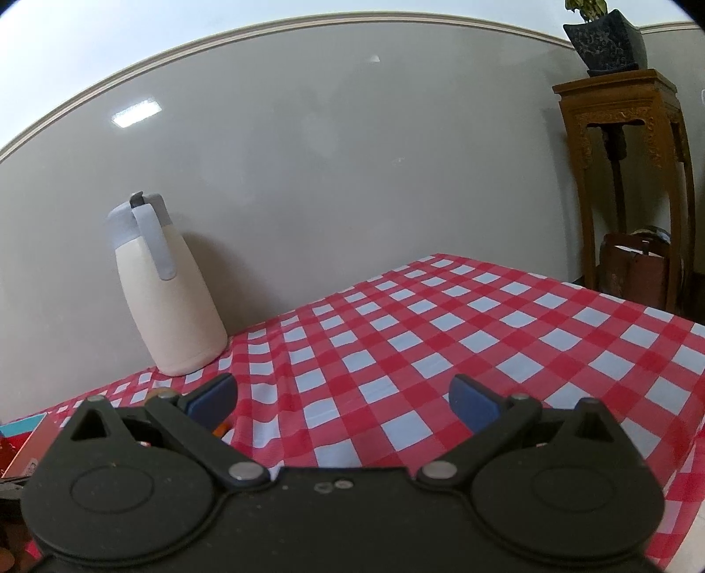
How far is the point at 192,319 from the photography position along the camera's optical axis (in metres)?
0.418

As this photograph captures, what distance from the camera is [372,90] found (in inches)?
20.99

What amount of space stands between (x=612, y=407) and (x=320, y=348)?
1.022 feet

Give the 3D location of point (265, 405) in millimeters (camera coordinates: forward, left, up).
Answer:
(301, 77, -104)

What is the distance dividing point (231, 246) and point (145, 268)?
0.586 ft

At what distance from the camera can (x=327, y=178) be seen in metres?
0.551

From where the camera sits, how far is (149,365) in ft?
1.725

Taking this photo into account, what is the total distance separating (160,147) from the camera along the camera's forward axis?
0.452 metres

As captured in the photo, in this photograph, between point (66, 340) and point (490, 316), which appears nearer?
point (490, 316)

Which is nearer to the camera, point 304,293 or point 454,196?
point 304,293

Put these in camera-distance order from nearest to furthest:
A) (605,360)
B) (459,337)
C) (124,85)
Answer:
(605,360) → (459,337) → (124,85)

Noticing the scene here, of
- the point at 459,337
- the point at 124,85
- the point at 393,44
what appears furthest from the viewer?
the point at 393,44

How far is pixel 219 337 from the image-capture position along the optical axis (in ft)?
1.487

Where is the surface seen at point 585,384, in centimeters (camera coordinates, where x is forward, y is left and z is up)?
(18.7, -17.8, -6.3)

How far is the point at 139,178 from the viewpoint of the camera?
17.87 inches

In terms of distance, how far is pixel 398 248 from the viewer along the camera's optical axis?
2.028ft

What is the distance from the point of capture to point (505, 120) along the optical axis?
63.0 cm

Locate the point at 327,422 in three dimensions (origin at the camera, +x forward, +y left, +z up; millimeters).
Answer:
(257, 14, -102)

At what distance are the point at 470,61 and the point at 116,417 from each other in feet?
2.771

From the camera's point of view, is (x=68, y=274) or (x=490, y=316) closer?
(x=490, y=316)

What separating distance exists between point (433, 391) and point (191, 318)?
33.0 centimetres

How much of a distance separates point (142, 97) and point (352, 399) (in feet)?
1.940

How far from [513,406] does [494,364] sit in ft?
0.646
